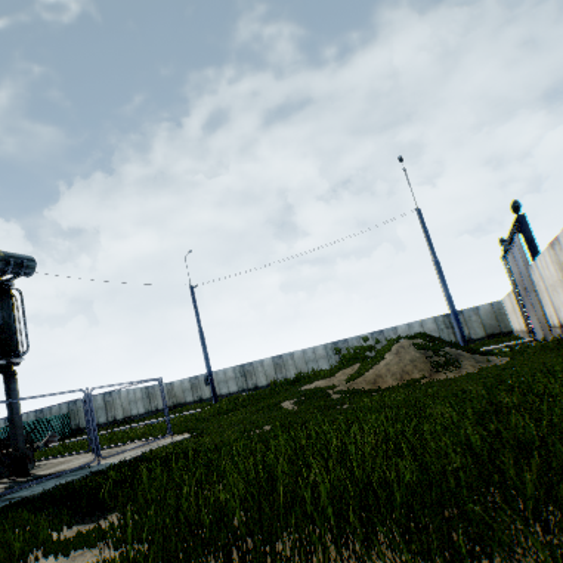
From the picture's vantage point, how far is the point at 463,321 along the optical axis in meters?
46.6

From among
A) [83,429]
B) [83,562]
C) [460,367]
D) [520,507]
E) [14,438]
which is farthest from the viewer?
[83,429]

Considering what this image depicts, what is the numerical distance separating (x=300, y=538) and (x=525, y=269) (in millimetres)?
24938

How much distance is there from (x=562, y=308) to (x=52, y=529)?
18.9m

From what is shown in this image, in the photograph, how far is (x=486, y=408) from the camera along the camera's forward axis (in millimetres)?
6853

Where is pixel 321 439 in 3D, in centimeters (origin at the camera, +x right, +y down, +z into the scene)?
(57, 253, 773)

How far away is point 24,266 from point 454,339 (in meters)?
40.2

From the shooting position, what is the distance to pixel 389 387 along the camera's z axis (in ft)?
60.7

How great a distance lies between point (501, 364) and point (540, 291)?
6.86 m

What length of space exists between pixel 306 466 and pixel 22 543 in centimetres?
371

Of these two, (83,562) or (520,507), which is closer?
(520,507)

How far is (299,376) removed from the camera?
21666 mm

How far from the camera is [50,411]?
155ft

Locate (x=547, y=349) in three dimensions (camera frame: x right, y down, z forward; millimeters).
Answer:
(9684, 2543, 19240)

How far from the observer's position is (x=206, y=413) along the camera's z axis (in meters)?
21.1

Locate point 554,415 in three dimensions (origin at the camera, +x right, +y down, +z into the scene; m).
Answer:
(3.32, 1.68, 6.44)

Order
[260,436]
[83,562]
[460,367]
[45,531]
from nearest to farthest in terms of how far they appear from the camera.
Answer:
[83,562] < [45,531] < [260,436] < [460,367]

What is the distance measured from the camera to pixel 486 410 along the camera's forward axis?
6845 millimetres

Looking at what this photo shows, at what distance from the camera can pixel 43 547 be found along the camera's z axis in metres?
5.67

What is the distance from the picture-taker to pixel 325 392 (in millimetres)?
18336

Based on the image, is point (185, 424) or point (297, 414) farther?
point (185, 424)

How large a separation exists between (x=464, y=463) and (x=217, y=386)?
51.3m
